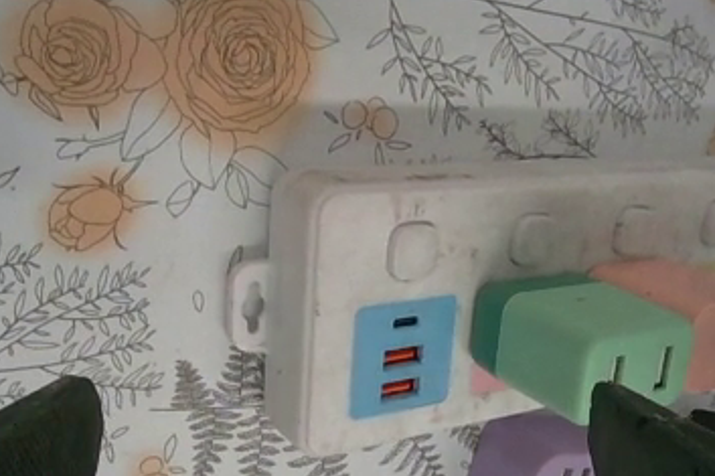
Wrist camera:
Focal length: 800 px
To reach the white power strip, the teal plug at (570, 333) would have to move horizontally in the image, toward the left.
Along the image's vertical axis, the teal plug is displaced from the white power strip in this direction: down.
